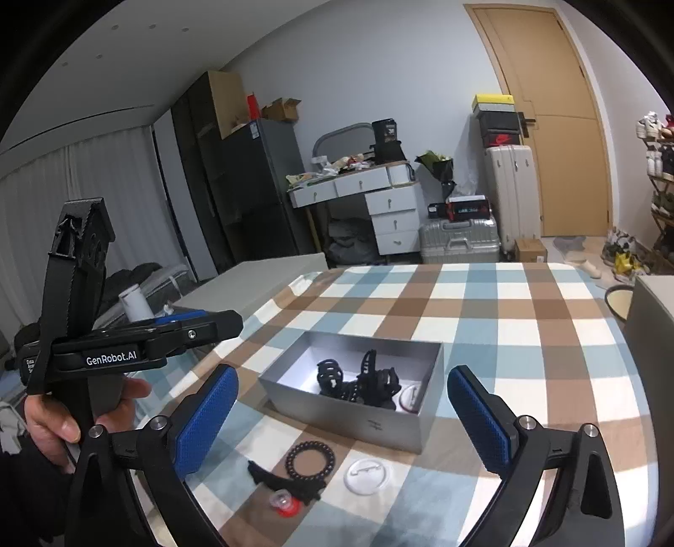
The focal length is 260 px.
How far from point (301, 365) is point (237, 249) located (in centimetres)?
248.1

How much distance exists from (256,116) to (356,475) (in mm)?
2640

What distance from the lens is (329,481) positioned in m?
0.197

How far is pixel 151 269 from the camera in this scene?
1885mm

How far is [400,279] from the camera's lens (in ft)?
1.867

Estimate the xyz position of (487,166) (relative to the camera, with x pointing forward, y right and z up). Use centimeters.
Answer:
(143.1, 97.7, 86.0)

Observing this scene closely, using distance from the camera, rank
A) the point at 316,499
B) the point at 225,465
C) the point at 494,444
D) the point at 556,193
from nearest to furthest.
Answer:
the point at 494,444 < the point at 316,499 < the point at 225,465 < the point at 556,193

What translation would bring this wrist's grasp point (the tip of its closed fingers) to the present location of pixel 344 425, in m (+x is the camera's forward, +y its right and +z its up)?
(0.101, -0.001, -0.093)

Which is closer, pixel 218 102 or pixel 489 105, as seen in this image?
pixel 489 105

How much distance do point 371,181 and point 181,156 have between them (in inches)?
89.28

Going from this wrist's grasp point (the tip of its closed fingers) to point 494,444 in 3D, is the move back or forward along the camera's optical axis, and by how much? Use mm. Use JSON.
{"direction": "back", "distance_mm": 67}

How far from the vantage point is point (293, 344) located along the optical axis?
319 millimetres

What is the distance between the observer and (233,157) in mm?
1934

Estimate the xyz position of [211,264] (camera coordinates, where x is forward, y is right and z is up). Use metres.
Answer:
(2.806, -1.581, 0.329)

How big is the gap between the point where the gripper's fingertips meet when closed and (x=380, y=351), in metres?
0.170

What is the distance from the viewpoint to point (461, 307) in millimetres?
405

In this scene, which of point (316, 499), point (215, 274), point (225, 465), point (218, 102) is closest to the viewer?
point (316, 499)

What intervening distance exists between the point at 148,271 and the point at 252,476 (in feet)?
7.684

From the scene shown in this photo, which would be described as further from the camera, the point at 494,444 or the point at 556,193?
the point at 556,193

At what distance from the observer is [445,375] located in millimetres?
285

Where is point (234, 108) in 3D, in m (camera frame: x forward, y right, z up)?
(1.962, -1.114, 1.861)

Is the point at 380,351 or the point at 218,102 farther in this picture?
the point at 218,102

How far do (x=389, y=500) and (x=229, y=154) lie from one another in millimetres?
2501

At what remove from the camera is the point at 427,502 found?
0.153 m

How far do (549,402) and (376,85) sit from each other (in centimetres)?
231.2

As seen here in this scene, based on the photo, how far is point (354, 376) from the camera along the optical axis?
32.2 centimetres

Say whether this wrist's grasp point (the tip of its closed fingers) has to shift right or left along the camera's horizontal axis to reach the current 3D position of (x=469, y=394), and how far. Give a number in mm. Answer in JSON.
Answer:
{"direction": "right", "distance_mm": 47}
